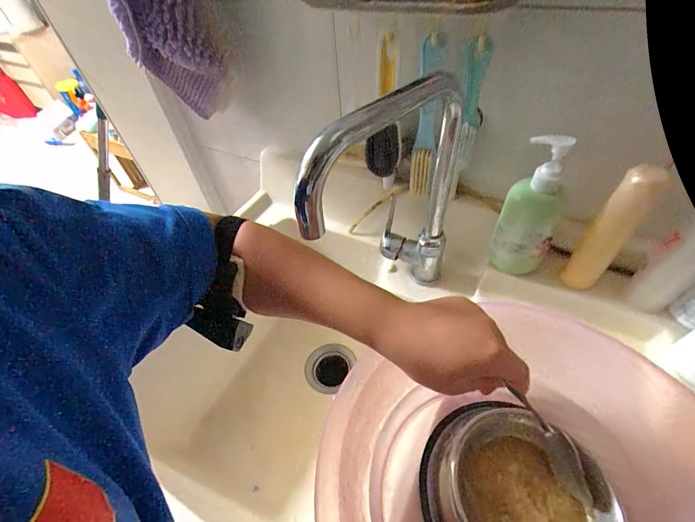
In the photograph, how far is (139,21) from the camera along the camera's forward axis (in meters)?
0.462

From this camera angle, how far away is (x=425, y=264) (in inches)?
20.77

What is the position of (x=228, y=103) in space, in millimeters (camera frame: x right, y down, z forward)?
(-252, -332, 697)

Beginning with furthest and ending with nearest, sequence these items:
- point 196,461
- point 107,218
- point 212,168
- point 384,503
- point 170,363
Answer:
1. point 212,168
2. point 170,363
3. point 196,461
4. point 384,503
5. point 107,218

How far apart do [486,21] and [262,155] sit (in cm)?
46.2

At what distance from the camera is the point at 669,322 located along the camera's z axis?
1.332 feet

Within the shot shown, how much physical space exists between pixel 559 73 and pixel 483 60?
0.493ft

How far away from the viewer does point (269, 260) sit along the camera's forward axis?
293 millimetres

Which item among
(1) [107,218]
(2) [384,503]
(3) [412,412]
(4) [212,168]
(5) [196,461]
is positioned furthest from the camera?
(4) [212,168]

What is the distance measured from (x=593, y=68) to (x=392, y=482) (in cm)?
57.2

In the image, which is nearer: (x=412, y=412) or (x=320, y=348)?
(x=412, y=412)

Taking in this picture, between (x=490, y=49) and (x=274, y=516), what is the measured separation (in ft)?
2.368

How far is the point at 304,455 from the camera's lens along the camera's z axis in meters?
0.604

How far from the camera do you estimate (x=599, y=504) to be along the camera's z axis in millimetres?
273

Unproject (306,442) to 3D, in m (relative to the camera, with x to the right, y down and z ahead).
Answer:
(-0.076, 0.343, 0.622)

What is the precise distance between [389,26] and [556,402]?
468 mm

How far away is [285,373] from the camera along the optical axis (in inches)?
28.06

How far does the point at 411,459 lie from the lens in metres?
0.339

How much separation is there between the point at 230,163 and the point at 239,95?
216 mm

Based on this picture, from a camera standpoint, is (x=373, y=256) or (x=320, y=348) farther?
(x=320, y=348)

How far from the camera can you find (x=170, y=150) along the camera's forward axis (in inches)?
32.40

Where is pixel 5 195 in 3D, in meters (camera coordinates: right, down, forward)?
(-0.191, -0.036, 0.184)

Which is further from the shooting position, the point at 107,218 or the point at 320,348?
the point at 320,348
